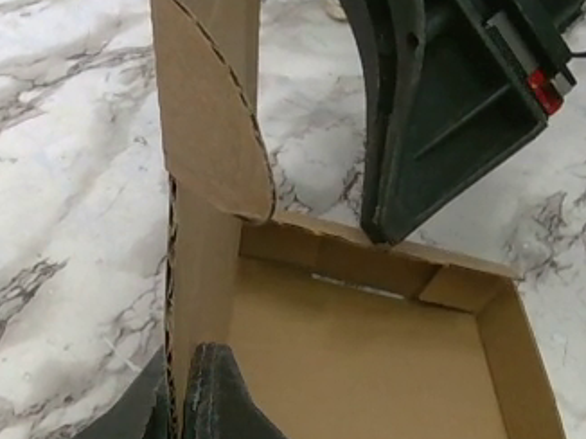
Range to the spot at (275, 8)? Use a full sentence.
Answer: The spot at (275, 8) appears at a camera distance of 55.0 cm.
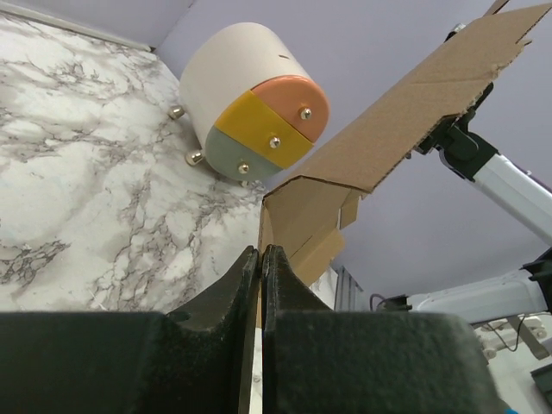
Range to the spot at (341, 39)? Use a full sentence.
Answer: The spot at (341, 39) appears at a camera distance of 75.8 cm.
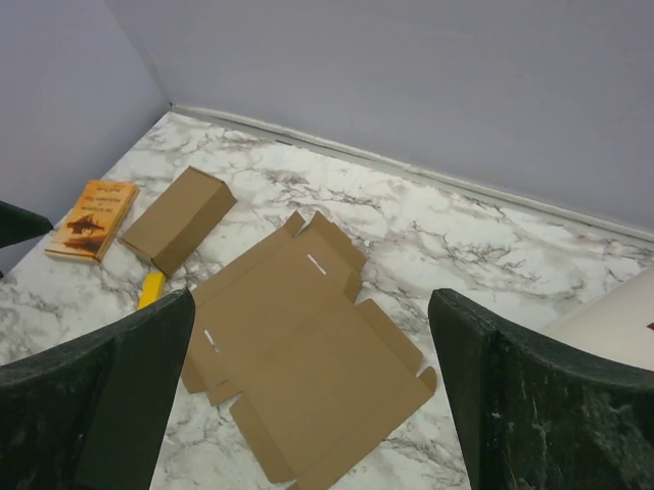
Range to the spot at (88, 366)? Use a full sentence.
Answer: The spot at (88, 366) appears at a camera distance of 8.3 cm.
